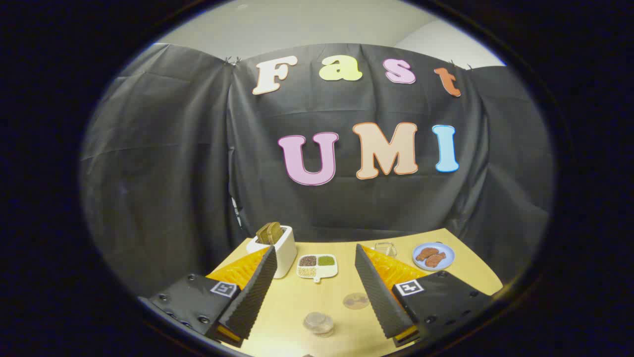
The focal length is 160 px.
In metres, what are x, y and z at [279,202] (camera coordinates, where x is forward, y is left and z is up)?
(0.801, 0.215, -0.103)

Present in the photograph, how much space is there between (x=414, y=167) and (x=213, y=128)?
104.1cm

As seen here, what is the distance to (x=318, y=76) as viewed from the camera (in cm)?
67.3

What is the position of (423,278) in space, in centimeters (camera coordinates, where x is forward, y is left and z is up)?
(6.5, -6.1, -6.4)

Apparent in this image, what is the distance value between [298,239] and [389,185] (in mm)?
576

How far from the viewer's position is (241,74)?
0.68 meters

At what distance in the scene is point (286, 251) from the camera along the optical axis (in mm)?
505

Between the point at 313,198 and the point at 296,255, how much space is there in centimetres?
32.6

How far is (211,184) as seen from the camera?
2.159ft

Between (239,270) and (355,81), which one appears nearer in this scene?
(239,270)

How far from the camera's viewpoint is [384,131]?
698 millimetres

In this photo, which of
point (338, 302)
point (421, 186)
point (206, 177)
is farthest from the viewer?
point (421, 186)

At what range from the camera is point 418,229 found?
30.40 inches

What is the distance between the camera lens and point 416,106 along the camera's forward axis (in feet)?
2.14

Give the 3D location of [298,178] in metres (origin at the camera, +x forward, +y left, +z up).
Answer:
(0.774, 0.108, 0.033)

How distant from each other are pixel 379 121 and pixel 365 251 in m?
0.74

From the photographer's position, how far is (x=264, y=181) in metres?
0.78

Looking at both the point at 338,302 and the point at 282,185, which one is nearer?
the point at 338,302

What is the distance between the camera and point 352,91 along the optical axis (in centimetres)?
67.6

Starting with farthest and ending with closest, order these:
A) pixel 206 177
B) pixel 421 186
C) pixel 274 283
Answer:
pixel 421 186, pixel 206 177, pixel 274 283

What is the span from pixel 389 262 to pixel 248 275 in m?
0.10

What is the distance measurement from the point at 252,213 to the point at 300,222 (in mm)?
259

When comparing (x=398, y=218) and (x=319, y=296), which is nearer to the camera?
(x=319, y=296)
